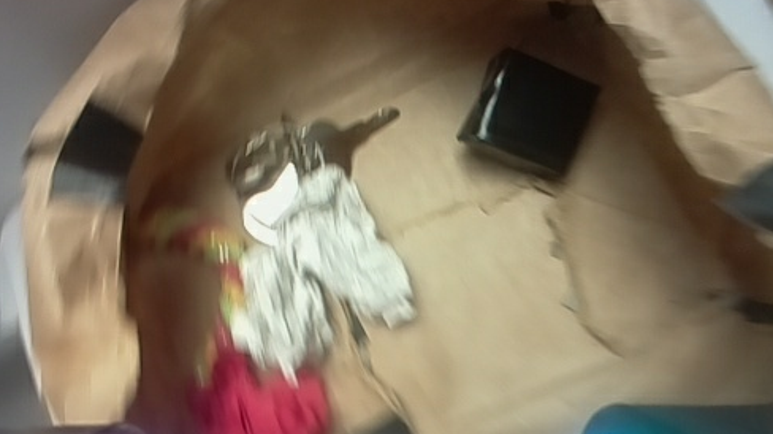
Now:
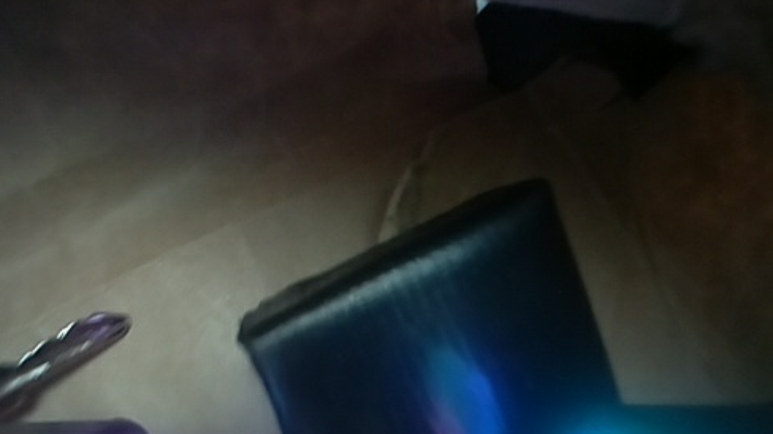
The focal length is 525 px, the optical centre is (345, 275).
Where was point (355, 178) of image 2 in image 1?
[490, 58]
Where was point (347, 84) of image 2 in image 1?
[490, 17]
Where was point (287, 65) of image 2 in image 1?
[465, 11]
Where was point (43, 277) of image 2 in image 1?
[371, 96]
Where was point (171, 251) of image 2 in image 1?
[416, 87]
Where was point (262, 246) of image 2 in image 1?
[450, 85]
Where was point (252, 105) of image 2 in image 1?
[450, 28]
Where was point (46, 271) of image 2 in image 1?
[372, 94]
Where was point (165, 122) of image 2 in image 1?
[416, 37]
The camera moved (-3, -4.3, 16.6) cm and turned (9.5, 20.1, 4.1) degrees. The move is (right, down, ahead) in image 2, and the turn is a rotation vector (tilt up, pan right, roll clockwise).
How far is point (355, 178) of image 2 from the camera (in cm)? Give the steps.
In image 1: (490, 58)
Lens distortion: small
Without the rotation = (490, 58) rotated by (-9.5, -20.1, -4.1) degrees = (288, 157)
Parallax in x = 288 - 355 = -67 px
Pixels from centre = 288 - 345 = -57 px
Depth = (focal length × move right - pixels from centre × move ahead) / parallax = (525 × (-3) - (-57) × 16.6) / (-67) = (-1575 - (-946.2)) / (-67) = -628.8 / (-67) = 9.4 cm
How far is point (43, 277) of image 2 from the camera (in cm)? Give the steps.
In image 1: (371, 96)
Lens distortion: too large to triangulate
Estimated depth ≈ 9.0 cm
